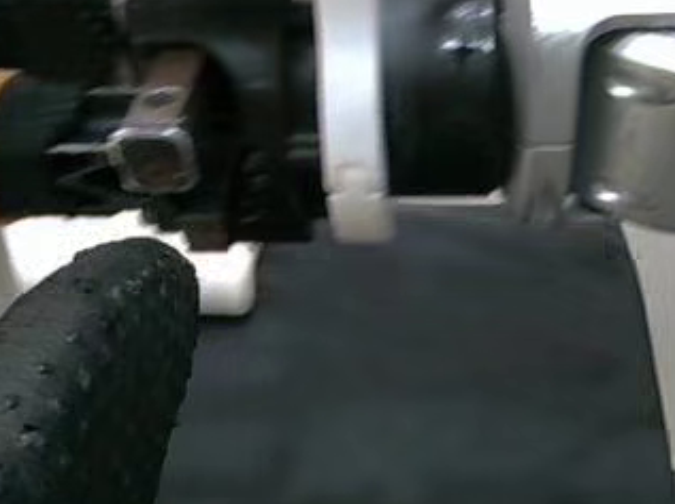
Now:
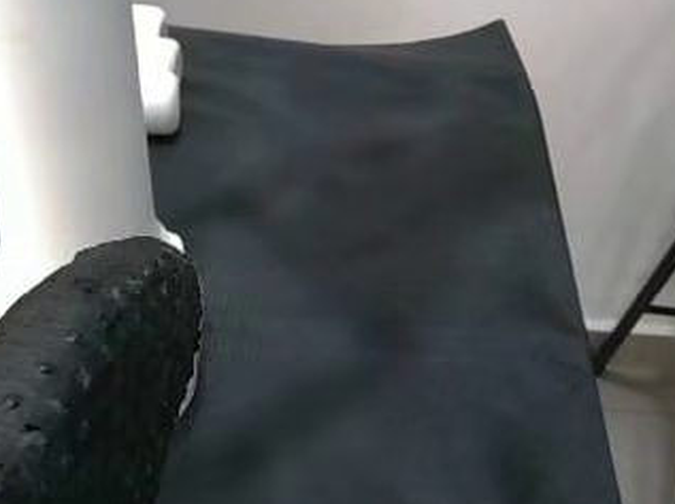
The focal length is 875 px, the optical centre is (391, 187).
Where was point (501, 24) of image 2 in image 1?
hidden
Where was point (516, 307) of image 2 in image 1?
out of view
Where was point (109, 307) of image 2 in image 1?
on the gripper
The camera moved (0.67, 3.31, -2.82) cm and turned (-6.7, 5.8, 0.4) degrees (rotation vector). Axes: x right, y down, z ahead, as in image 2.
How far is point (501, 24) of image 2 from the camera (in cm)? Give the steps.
Same point in image 1: hidden, so can't triangulate
Depth ≈ 52.2 cm
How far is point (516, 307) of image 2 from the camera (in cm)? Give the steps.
Same point in image 1: out of view, so can't triangulate
Depth ≈ 33.9 cm
